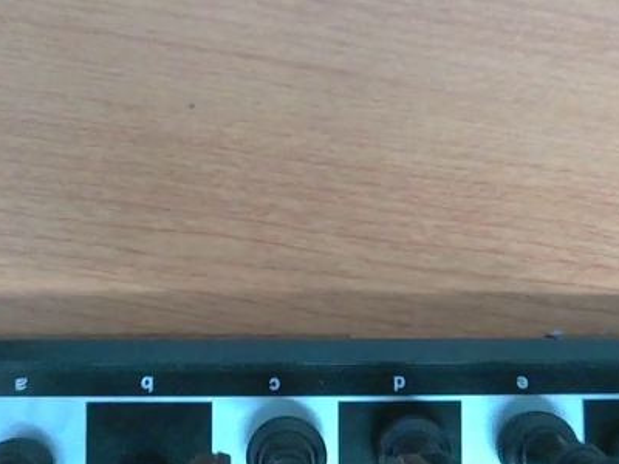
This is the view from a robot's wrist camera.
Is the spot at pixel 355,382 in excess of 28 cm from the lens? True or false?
false
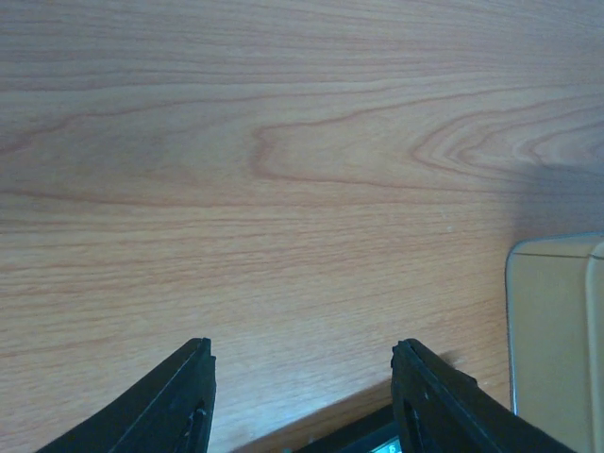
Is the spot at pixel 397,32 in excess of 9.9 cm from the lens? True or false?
true
